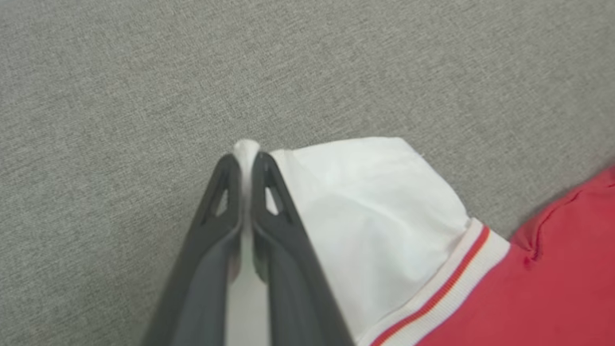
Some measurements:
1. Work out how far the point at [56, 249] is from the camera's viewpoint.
approximately 14.7 centimetres
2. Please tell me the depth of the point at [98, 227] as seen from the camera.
approximately 15.3 centimetres
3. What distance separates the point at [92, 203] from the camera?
approximately 15.4 centimetres
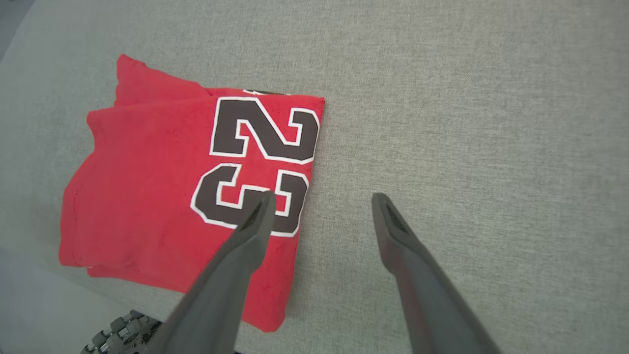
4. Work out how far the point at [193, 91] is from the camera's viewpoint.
approximately 19.7 centimetres
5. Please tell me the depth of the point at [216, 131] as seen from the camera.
approximately 18.1 centimetres
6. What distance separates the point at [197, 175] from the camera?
approximately 17.9 centimetres
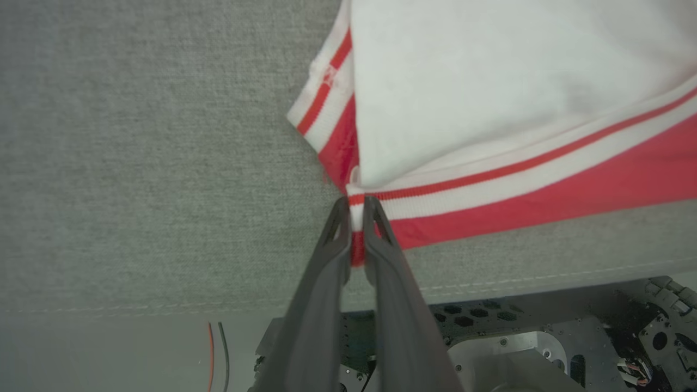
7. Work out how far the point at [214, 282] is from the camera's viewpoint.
approximately 10.8 centimetres
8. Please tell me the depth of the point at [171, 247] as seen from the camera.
approximately 10.2 centimetres
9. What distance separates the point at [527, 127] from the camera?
approximately 10.1 centimetres
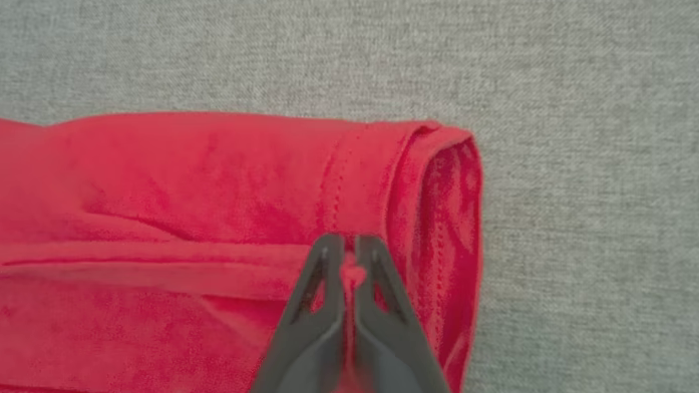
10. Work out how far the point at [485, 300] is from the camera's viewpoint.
approximately 13.5 centimetres
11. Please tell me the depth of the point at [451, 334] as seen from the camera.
approximately 13.2 centimetres
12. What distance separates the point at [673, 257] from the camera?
approximately 12.5 centimetres
